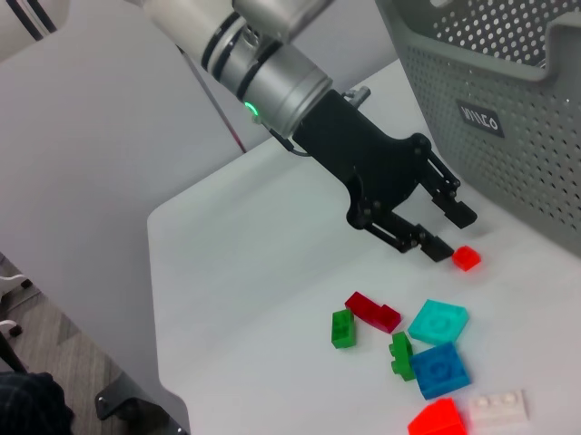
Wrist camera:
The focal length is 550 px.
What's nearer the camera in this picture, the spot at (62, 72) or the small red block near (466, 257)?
small red block near (466, 257)
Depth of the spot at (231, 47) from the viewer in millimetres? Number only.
383
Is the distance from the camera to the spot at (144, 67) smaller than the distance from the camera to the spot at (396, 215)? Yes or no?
No
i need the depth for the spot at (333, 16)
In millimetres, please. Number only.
808
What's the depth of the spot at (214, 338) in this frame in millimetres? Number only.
528
